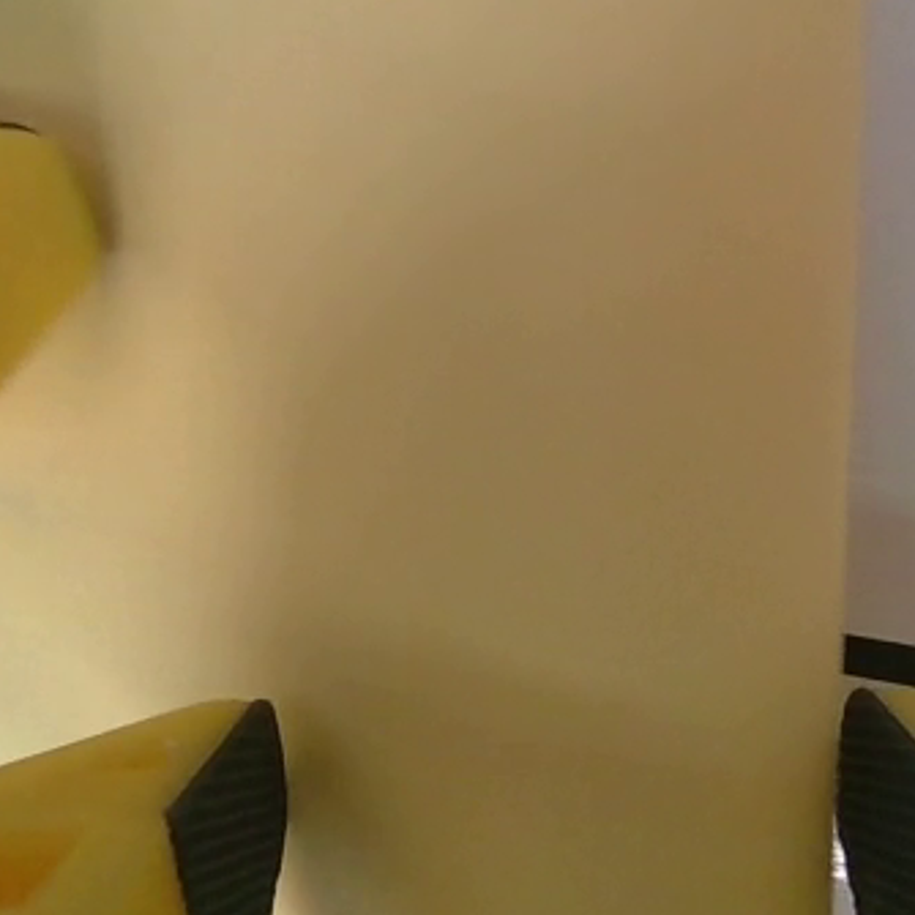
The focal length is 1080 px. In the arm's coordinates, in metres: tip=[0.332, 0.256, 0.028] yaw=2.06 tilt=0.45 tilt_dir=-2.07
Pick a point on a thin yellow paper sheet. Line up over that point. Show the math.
Thin yellow paper sheet: at (432, 15)
Where the gripper would land: (593, 691)
Error right in the picture ≈ -0.014 m
Error up in the picture ≈ 0.065 m
Picture right, in the arm's axes = (cos(yaw), sin(yaw)) = (cos(2.06), sin(2.06)) = (-0.470, 0.883)
Picture up, in the arm's axes = (-sin(yaw), cos(yaw)) = (-0.883, -0.470)
Move = error right × picture right + error up × picture up = -0.014 × (-0.470, 0.883) + 0.065 × (-0.883, -0.470) = (-0.051, -0.043) m
Target = tip + move = (0.332, 0.256) + (-0.051, -0.043) = (0.281, 0.213) m
Length of the move = √((-0.051)² + (-0.043)²) = 0.067 m
Lined up before moving (within 0.02 m)? 0.067 ≥ 0.02, so no
